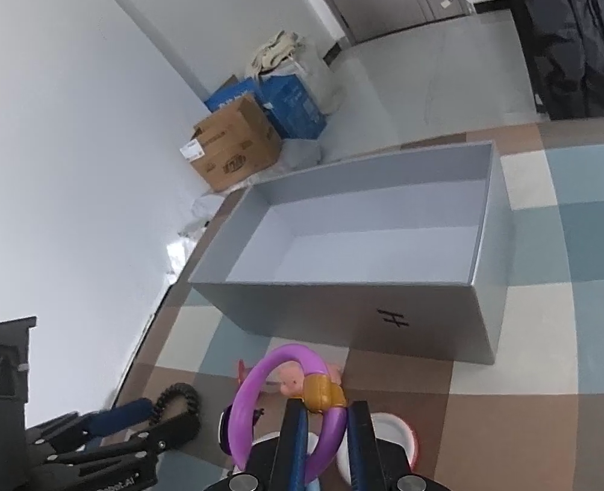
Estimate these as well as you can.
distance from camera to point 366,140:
128.4 cm
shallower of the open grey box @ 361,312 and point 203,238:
the open grey box @ 361,312
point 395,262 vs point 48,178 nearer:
point 395,262
